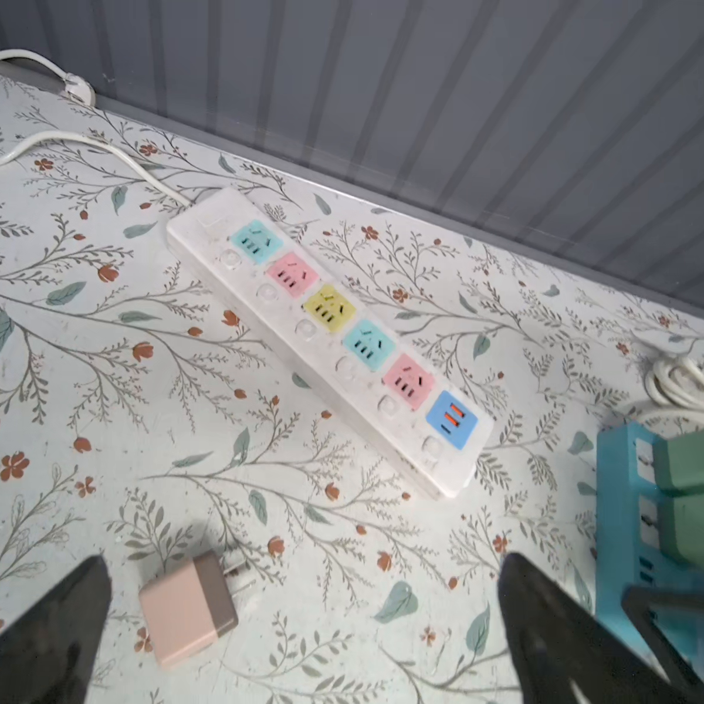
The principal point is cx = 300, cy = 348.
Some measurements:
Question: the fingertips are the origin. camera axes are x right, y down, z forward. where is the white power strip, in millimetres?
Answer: (73, -15, 207)

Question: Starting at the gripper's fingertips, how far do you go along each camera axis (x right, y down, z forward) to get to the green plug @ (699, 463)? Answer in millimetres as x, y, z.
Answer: (301, 28, 205)

